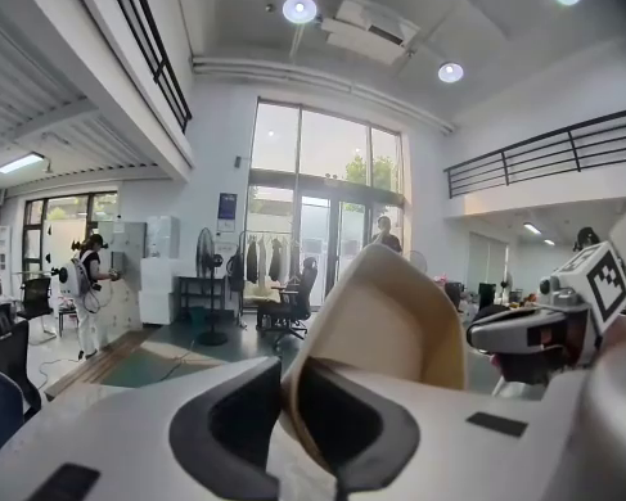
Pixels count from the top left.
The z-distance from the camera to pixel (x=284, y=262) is 10.7 ft.
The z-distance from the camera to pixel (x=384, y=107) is 13.7 ft.
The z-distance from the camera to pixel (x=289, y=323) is 8.6 ft.
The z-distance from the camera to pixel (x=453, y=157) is 15.5 ft.
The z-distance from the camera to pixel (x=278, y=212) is 12.3 ft.
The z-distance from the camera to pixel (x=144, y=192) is 8.8 ft.
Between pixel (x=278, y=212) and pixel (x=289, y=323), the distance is 7.0 ft.
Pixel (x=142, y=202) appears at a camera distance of 8.7 ft.
